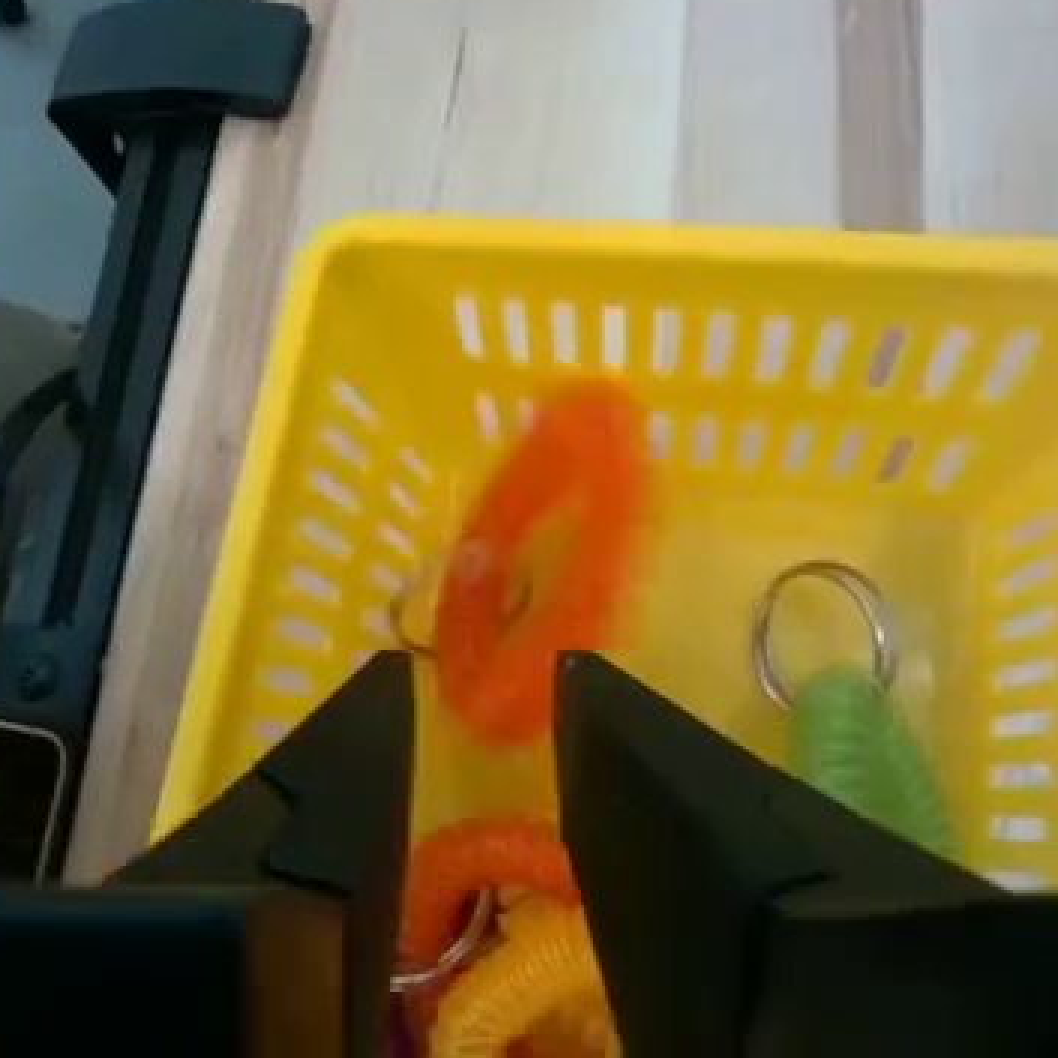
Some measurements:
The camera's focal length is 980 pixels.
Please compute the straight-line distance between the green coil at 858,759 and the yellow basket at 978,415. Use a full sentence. The vector from the green coil at 858,759 to the yellow basket at 978,415 has a length of 5 centimetres.
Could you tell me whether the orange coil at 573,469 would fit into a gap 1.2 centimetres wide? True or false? False.
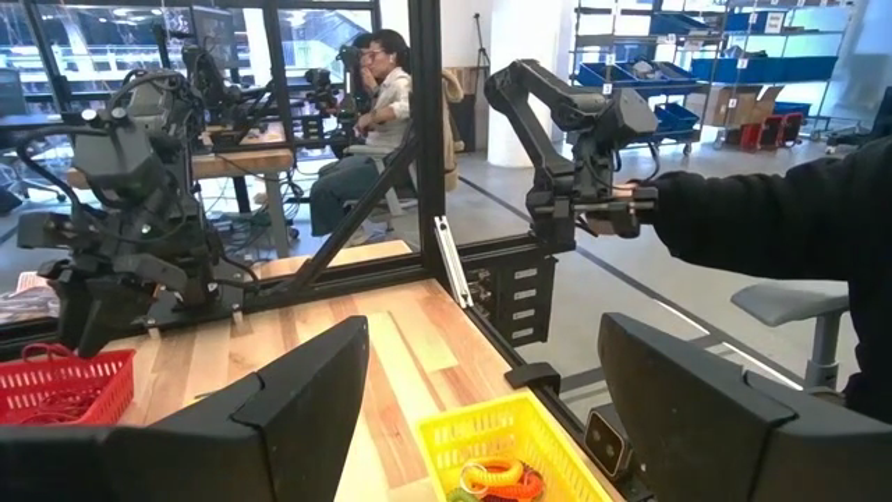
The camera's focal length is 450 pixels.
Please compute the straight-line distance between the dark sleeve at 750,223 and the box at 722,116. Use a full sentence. The vector from the dark sleeve at 750,223 to the box at 722,116 has a length of 534 centimetres.
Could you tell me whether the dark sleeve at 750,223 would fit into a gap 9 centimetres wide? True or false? False.
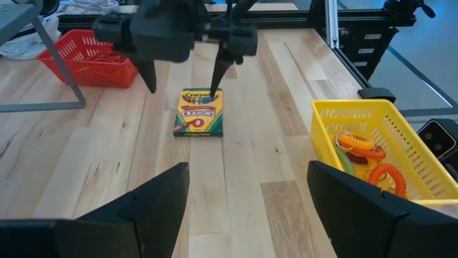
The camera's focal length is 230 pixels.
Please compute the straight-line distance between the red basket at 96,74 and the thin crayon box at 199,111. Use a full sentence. The vector from the red basket at 96,74 to the thin crayon box at 199,111 has a length of 20 centimetres.
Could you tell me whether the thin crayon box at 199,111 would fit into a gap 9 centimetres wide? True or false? True.
